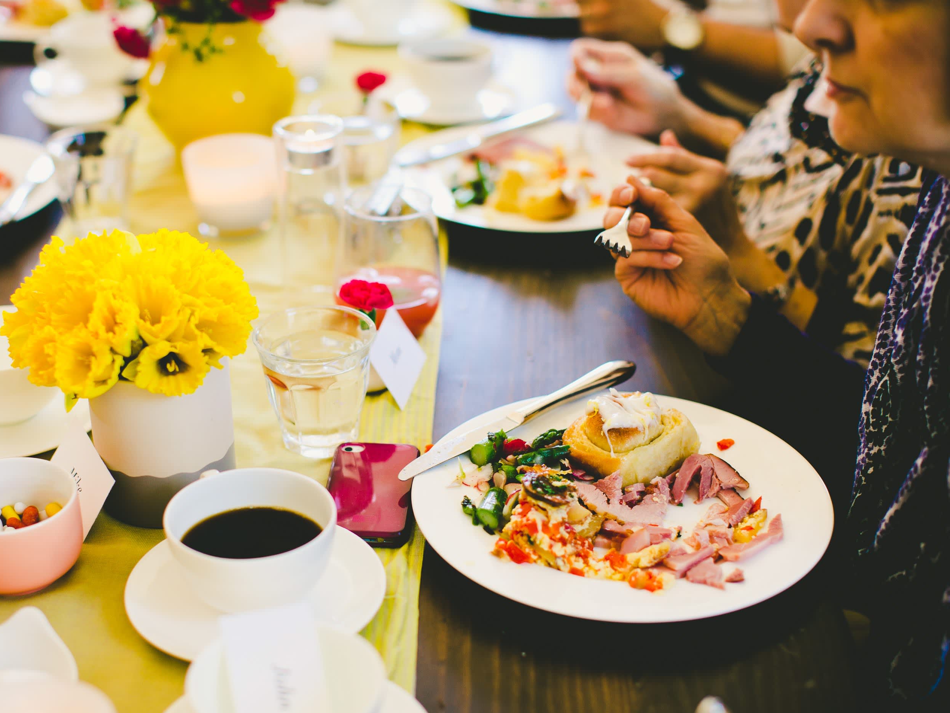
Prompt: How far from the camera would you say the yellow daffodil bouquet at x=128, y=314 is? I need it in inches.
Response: 26.8 inches

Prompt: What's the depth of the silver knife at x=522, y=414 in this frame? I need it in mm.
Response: 838 millimetres

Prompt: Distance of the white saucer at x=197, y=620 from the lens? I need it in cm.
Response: 66.6 centimetres

